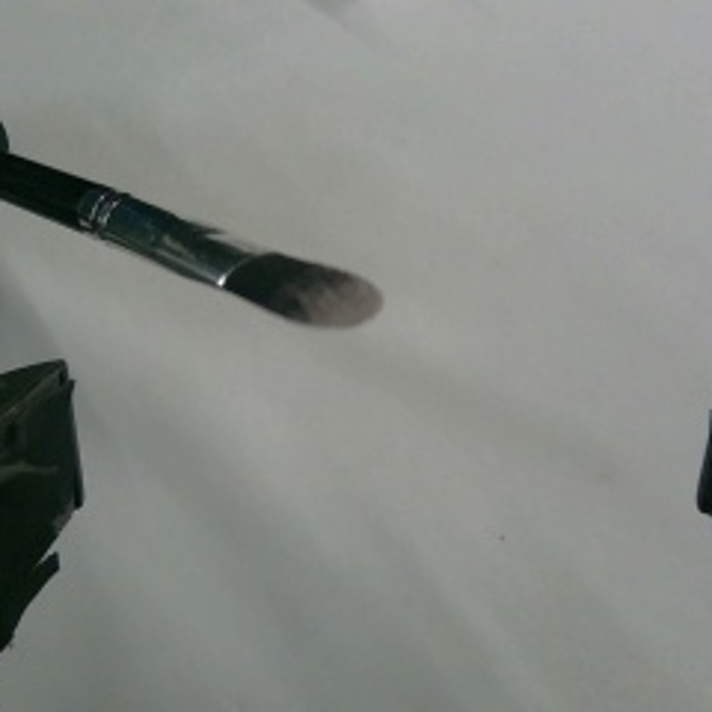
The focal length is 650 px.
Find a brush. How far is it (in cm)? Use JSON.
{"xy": [315, 295], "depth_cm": 11.7}
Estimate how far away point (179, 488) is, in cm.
21.3
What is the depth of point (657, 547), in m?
0.187
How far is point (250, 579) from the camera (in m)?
0.196
